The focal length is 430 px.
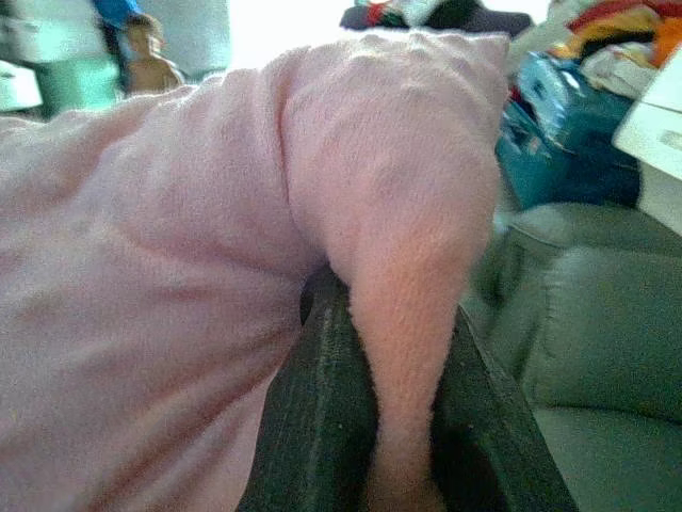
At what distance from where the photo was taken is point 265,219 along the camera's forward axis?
0.10m

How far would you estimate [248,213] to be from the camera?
98mm

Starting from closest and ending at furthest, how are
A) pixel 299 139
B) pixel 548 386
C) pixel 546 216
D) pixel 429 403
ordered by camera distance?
pixel 429 403 → pixel 299 139 → pixel 548 386 → pixel 546 216

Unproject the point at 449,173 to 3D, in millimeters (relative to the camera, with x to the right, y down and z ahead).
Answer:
(17, -12, 69)

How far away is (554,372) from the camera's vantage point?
59.6cm

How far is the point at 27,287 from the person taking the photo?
9.6cm

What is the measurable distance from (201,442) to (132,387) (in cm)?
1.8

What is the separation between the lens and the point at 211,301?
4.00 inches

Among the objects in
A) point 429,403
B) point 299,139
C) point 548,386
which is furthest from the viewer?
point 548,386

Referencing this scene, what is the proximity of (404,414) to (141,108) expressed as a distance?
114 millimetres

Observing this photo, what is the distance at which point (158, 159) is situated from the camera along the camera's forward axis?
0.11m

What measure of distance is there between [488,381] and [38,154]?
12.5 centimetres

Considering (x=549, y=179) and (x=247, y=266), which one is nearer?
(x=247, y=266)

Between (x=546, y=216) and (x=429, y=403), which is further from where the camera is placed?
(x=546, y=216)

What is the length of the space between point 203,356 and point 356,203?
0.05 meters

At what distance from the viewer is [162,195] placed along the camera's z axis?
10.2cm

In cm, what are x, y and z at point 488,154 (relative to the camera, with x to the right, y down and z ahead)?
(2.7, -1.8, 8.0)

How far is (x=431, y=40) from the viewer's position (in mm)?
111

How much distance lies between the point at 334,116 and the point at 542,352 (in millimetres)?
641

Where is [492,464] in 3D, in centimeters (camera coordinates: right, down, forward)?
(1.9, 2.7, 5.6)

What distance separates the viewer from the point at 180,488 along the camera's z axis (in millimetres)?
83

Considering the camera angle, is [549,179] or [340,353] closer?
[340,353]

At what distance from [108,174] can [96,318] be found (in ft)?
0.14
